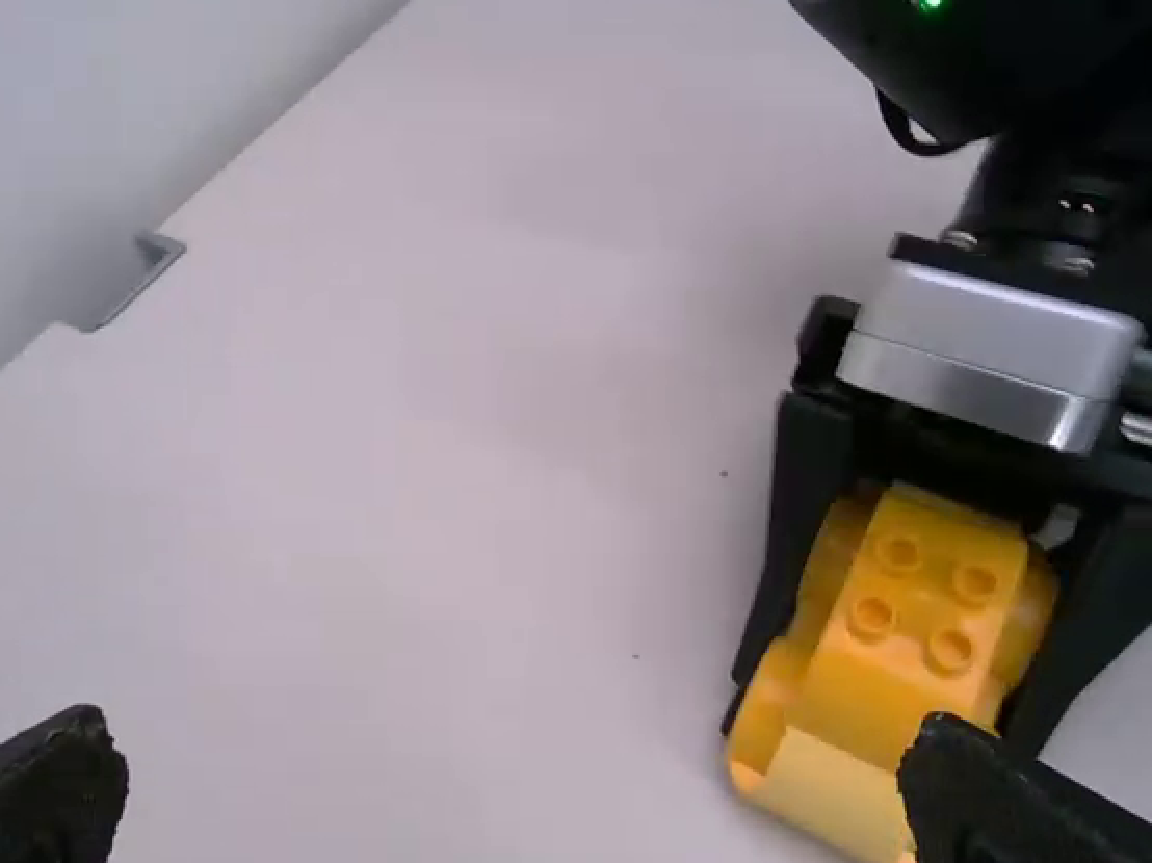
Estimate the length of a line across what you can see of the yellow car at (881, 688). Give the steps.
True size: about 8.9 cm
Opposite edges: (812, 835), (968, 506)
Apparent size = sqrt((968 - 812)^2 + (835 - 506)^2) = 364 px
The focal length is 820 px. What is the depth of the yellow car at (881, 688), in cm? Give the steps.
Distance = focal length * true size / apparent size = 820 * 8.9 / 364 = 20.0 cm
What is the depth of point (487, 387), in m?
0.314
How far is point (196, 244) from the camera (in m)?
0.405
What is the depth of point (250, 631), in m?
0.272
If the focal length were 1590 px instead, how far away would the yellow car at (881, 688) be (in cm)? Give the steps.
Distance = focal length * true size / apparent size = 1590 * 8.9 / 364 = 38.9 cm
